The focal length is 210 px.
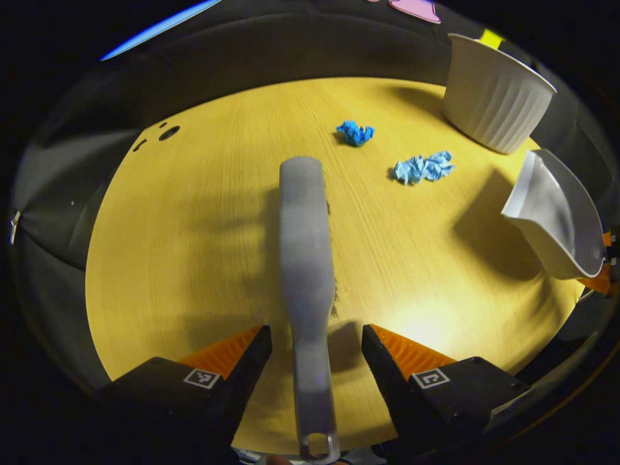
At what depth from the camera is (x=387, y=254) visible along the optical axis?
0.601ft

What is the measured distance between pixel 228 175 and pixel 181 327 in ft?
0.686

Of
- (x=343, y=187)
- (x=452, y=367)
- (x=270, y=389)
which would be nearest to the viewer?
(x=452, y=367)

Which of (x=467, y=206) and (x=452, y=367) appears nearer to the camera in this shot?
(x=452, y=367)

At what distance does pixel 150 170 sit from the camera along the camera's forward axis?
10.60 inches

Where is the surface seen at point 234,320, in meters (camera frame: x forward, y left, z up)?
(0.159, 0.068, -0.087)

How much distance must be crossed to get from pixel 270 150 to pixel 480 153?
353 millimetres

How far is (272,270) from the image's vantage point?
0.590 ft

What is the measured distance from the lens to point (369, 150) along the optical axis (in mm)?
248

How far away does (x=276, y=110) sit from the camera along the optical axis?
30.4 centimetres

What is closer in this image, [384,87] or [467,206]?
[467,206]

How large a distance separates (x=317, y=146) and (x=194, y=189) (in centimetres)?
17.7

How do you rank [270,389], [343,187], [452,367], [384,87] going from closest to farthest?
[452,367] < [270,389] < [343,187] < [384,87]

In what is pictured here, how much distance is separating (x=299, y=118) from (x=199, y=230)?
24.4 cm

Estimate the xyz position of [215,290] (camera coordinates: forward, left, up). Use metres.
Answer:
(0.173, 0.090, -0.061)

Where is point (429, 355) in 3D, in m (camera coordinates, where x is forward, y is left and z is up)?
(0.081, -0.067, -0.078)

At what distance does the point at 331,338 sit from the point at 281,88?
51.3cm

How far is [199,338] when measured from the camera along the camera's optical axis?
0.150 meters

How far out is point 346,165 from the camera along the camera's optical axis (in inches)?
9.35

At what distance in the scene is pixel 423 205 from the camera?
0.677 ft

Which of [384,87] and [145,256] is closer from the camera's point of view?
[145,256]

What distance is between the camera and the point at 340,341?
0.481 ft

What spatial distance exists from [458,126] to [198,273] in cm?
47.4
